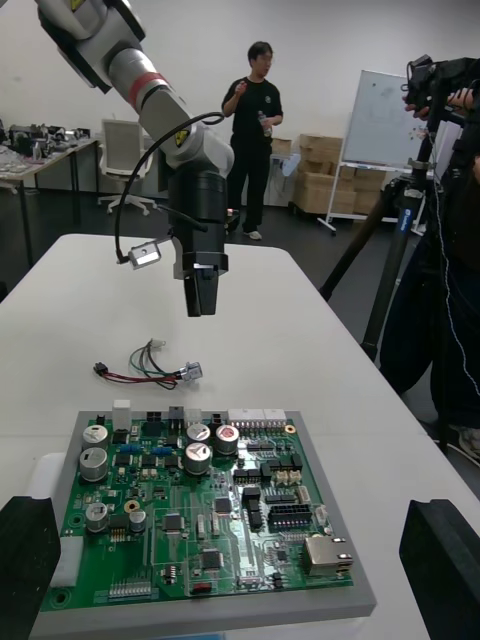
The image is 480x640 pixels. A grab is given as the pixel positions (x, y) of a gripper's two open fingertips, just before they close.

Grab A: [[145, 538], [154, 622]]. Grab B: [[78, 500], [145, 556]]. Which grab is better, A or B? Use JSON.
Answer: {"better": "B", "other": "misses"}

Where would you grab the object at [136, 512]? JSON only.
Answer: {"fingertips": [[75, 520], [159, 521]]}

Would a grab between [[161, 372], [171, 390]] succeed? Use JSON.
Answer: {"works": false, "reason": "slips"}

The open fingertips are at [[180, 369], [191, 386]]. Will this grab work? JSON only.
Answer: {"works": true}

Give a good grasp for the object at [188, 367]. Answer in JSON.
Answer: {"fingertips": [[160, 380], [206, 378]]}

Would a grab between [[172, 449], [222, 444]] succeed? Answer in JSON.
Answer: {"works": false, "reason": "blocked"}

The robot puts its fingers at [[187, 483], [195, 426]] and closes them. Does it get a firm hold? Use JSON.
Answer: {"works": true}

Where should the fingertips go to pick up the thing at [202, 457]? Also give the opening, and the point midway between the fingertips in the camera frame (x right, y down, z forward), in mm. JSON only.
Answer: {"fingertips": [[179, 434], [216, 476]], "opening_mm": 48, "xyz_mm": [-28, 100, 294]}

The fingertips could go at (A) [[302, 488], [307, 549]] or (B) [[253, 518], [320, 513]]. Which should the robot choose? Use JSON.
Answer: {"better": "B", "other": "blocked"}

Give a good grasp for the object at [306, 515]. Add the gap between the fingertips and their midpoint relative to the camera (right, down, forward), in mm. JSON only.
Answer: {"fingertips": [[245, 520], [328, 511]], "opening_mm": 58, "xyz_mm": [35, 129, 259]}

